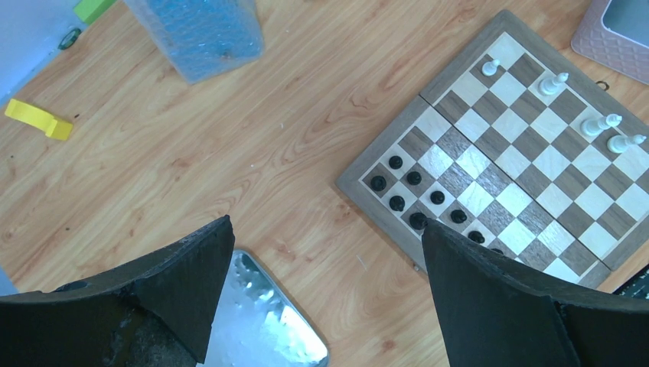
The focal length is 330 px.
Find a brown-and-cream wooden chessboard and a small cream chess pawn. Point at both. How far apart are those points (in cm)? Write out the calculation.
Brown-and-cream wooden chessboard: pixel (548, 194), depth ≈ 36.7 cm
Small cream chess pawn: pixel (550, 84), depth ≈ 36.2 cm
Offset in the image plane ≈ 12.2 cm
Depth offset = 36.7 - 36.2 = 0.5 cm
Distance = √(offset in the image plane² + depth offset²) = √(12.2² + 0.5²) = 12.2 cm
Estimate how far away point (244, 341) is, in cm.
41.4
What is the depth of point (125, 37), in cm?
45.5
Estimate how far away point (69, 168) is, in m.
0.453
